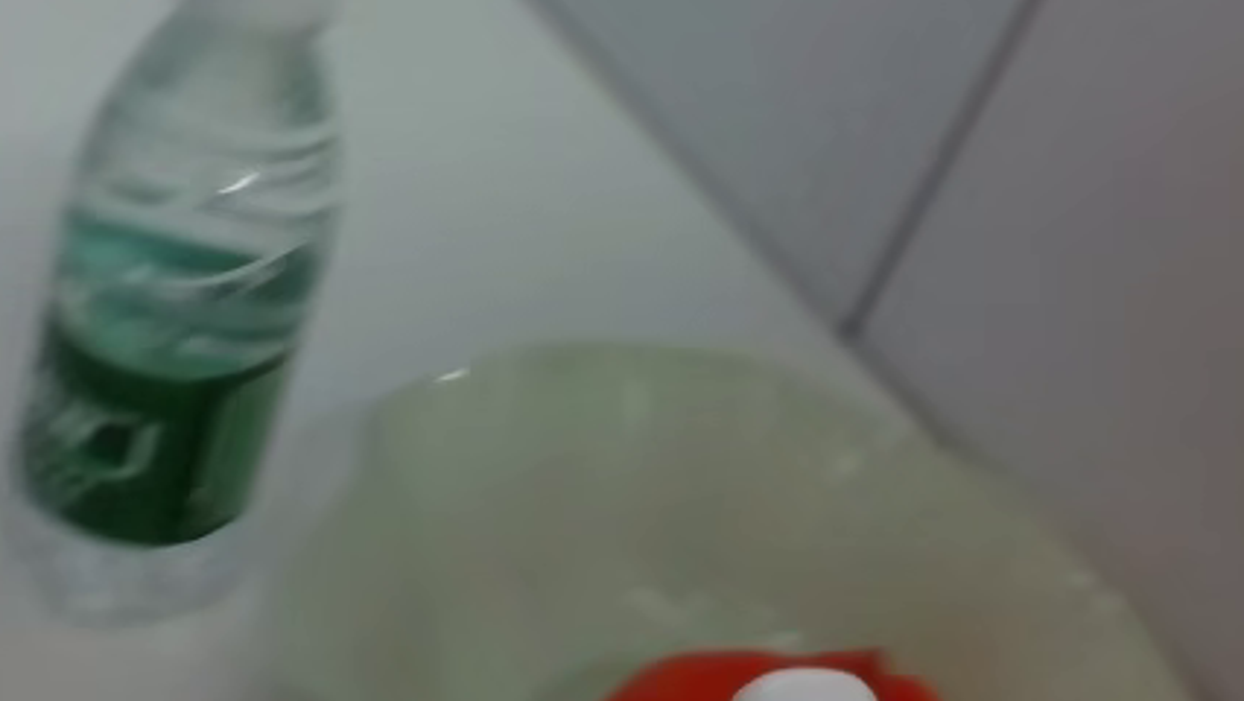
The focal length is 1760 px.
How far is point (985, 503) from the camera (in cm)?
45.1
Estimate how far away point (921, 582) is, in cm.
44.9
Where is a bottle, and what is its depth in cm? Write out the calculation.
Pixel: (188, 293)
Endpoints: (62, 216), (314, 288)
Size in pixels = sqrt((314 - 62)^2 + (288 - 216)^2) = 262 px
Actual size ≈ 5.7 cm
Distance = focal length * actual size / size in pixels = 1760 * 5.7 / 262 = 38.3 cm
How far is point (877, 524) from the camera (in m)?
0.456
